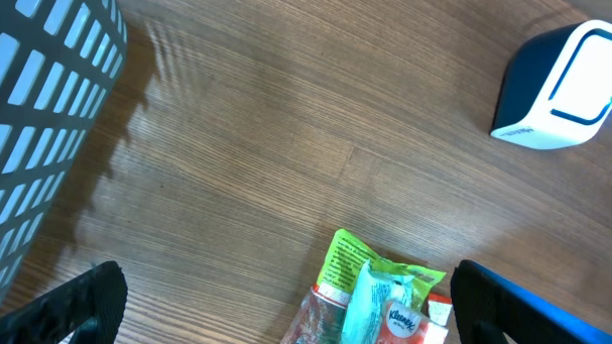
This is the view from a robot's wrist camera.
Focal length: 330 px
Prompt: Lateral offset, tool tip to the green packet at column 348, row 254 in meters? Format: JSON Positive means left.
Response: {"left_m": -0.059}

Prompt: Would the hand remain short of the white barcode scanner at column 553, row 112 following a 0.4 meters forward move along its axis? Format: JSON
Response: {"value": false}

Prompt: What's the depth to the green packet at column 348, row 254 in meters? Format: JSON
Response: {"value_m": 0.334}

Prompt: What side-to-side motion aligns the claw with the white barcode scanner in meters? Format: JSON Use signs: + is left.
Response: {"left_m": -0.264}

